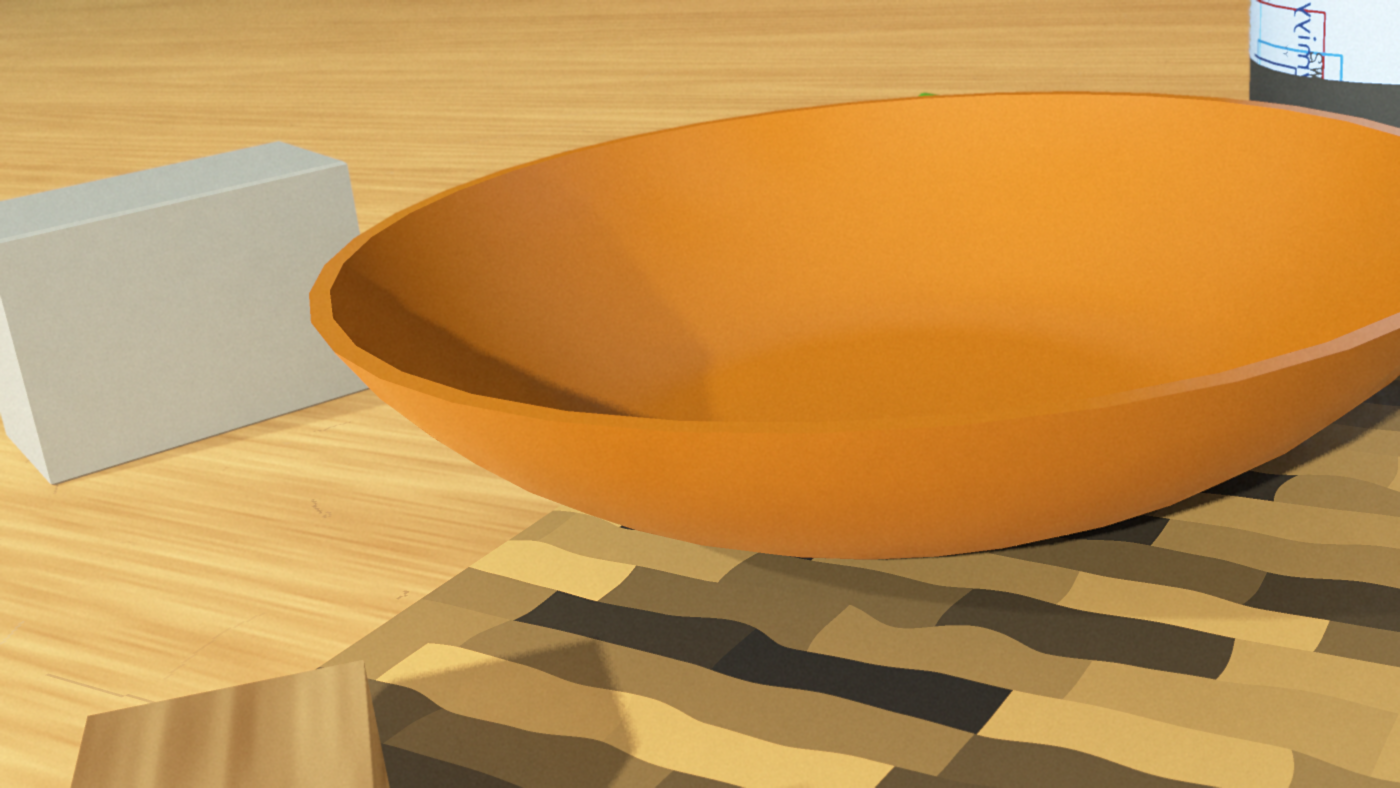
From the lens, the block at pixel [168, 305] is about 28 cm away.
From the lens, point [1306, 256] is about 26 cm away.
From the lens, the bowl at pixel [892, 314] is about 30 cm away.
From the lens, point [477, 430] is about 19 cm away.
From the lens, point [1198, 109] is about 29 cm away.
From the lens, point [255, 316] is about 29 cm away.
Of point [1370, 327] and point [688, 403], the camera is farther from point [688, 403].
